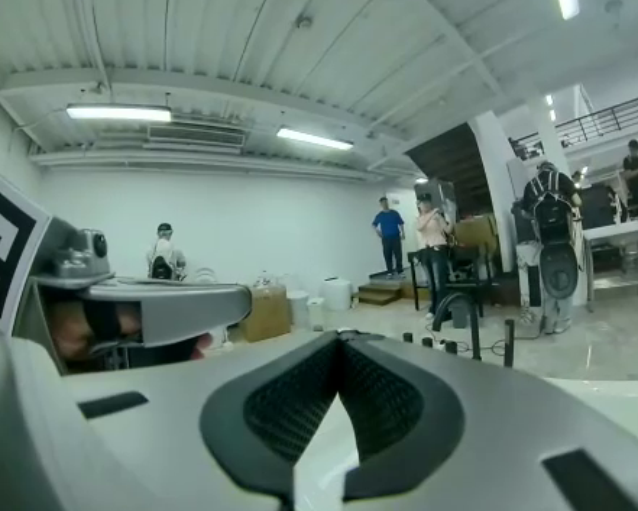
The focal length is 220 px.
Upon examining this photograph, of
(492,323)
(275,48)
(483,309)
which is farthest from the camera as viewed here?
(483,309)

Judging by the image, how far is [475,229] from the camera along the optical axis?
2.549 metres

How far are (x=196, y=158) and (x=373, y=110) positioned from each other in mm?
2587

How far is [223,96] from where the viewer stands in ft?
5.848

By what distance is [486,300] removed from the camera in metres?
2.476

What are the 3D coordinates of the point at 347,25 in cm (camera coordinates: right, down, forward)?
(20.8, -192.2, 122.5)

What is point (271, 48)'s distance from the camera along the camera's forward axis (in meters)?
1.435

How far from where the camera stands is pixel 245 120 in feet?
8.207

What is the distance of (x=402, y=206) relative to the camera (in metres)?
5.309

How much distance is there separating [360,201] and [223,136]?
3.092 meters

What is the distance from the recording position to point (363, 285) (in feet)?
14.521

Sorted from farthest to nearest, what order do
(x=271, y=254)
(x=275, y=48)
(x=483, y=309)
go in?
(x=271, y=254), (x=483, y=309), (x=275, y=48)

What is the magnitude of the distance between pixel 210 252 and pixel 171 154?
1517mm

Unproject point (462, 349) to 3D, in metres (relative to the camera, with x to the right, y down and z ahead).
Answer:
(1.274, 0.897, 1.706)

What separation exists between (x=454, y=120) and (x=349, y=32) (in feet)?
6.690

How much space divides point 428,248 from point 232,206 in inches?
116.57

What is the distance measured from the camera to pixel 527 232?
2.126 meters

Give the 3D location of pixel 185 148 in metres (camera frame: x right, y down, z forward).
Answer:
(-1.837, -1.388, 2.504)

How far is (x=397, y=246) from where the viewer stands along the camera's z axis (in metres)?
4.144

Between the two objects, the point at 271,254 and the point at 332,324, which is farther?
the point at 271,254

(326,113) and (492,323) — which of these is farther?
(326,113)

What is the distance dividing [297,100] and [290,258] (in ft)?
8.155

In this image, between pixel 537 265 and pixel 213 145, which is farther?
pixel 213 145
